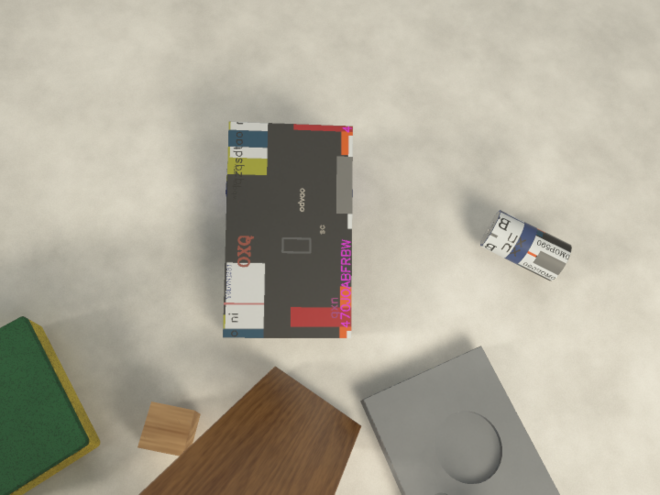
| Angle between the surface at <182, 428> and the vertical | 90 degrees |
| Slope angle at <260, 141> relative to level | 17 degrees |
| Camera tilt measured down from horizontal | 68 degrees |
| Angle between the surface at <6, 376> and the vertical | 90 degrees |
